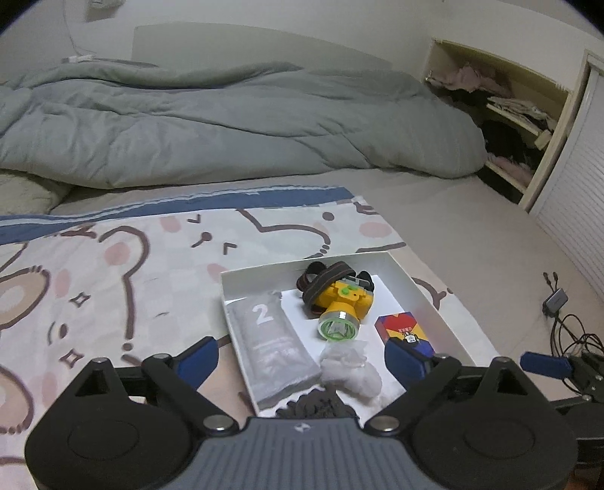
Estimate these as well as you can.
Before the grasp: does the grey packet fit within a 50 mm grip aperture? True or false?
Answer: false
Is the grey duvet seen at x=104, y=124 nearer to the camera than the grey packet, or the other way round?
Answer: It's the grey packet.
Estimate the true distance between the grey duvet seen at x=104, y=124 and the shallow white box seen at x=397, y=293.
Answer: 709 mm or so.
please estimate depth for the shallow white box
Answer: It's 431 mm away.
